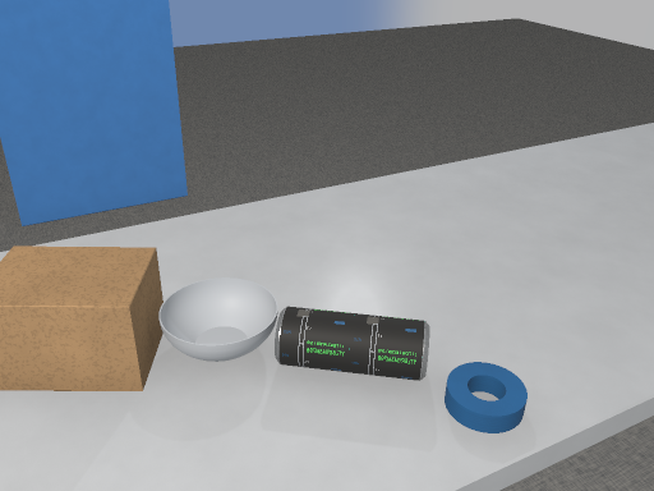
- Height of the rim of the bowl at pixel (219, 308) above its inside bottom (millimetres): 39
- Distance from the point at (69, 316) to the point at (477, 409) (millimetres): 337
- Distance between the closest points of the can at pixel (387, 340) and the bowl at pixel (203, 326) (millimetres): 5
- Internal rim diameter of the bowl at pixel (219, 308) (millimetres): 106
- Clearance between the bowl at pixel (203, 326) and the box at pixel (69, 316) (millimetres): 5
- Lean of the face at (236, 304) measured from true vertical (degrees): 42
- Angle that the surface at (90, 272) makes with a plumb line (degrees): 90
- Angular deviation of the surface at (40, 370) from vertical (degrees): 0
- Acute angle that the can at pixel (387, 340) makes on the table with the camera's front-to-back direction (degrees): 82
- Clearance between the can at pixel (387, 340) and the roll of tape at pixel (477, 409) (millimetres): 19
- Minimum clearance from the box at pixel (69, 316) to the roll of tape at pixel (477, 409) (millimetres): 261
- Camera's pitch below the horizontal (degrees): 29
